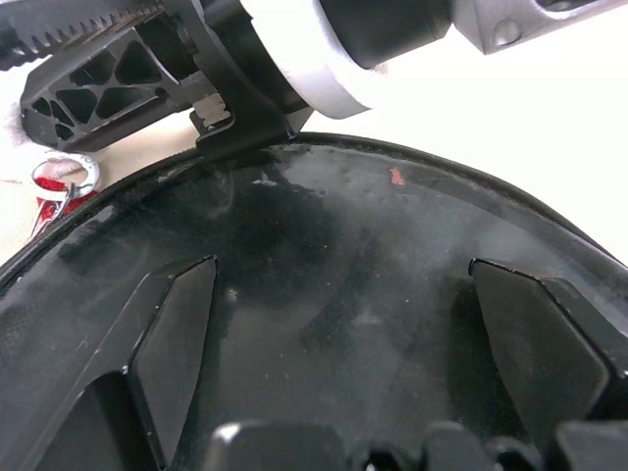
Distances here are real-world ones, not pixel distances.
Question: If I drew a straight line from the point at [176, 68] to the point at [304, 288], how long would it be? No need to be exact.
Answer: 7 centimetres

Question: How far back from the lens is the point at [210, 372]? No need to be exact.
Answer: 9 centimetres

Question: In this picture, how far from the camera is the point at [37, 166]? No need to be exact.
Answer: 14 centimetres

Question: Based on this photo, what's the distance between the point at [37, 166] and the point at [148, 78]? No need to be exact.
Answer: 6 centimetres

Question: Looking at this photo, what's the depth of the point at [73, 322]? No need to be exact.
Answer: 10 centimetres

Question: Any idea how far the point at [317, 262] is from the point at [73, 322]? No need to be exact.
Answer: 7 centimetres

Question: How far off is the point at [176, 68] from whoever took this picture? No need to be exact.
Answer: 10 centimetres

